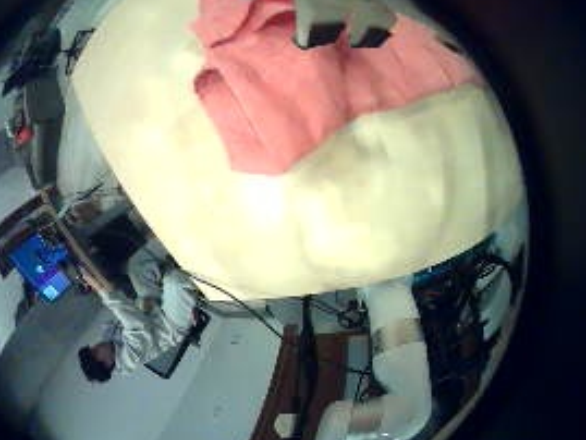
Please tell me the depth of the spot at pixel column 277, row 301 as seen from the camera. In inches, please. 24.3 in
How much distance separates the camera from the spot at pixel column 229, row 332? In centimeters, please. 148.2 cm
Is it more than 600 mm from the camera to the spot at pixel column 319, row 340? yes
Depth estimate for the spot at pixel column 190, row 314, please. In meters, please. 0.800 m
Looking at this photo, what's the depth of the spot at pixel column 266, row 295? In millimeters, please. 332 mm
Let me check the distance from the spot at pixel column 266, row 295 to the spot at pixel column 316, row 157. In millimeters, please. 285 mm
